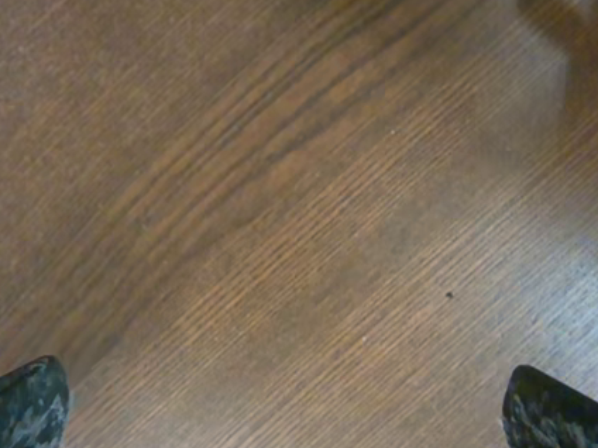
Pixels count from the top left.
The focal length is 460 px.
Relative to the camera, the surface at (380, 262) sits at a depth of 18.1 cm.
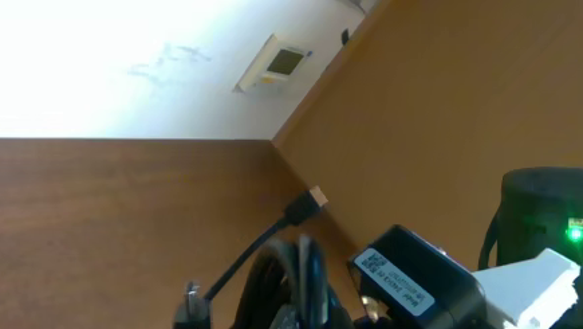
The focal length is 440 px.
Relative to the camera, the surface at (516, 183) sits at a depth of 19.6 cm.
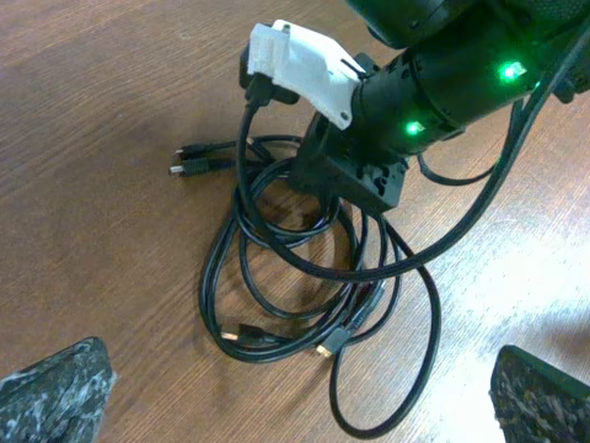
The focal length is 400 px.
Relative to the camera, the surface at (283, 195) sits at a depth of 35.0 cm.
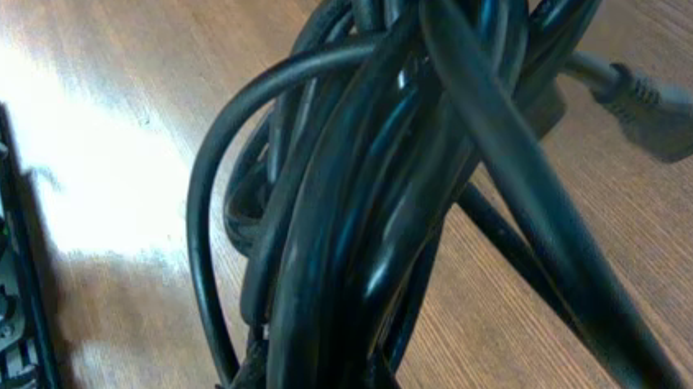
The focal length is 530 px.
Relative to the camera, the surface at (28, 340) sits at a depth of 39.0 cm.
